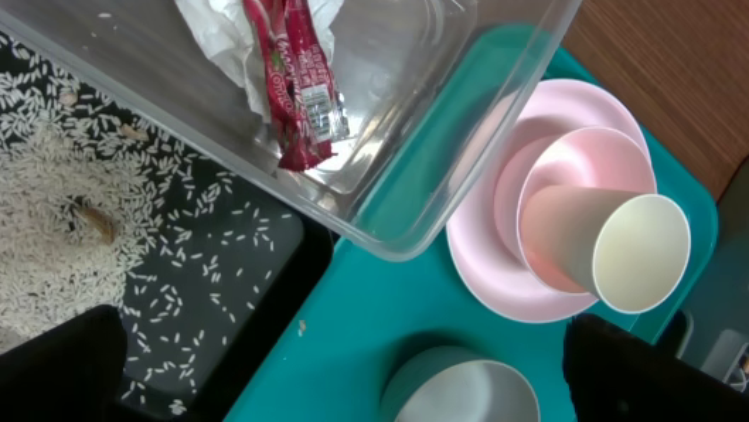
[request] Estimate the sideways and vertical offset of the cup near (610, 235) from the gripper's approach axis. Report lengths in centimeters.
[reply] Aligning the claw with the cup near (610, 235) in the end effector's frame takes 15.7 cm to the right and 8.3 cm down.
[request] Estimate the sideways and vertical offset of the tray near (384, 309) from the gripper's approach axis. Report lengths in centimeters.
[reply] Go 2.8 cm to the right and 17.1 cm down.
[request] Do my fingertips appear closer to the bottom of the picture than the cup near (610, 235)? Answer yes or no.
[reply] Yes.
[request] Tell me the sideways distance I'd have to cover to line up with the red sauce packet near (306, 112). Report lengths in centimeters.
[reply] It comes to 2.4 cm to the left.
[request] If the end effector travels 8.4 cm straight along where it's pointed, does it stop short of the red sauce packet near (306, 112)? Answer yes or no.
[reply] yes
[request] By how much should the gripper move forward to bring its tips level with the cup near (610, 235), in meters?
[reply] Around 0.157 m forward.
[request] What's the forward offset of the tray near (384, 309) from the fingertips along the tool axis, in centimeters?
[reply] 18.9 cm in the pointing direction.
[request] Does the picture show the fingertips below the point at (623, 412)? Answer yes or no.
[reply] No.
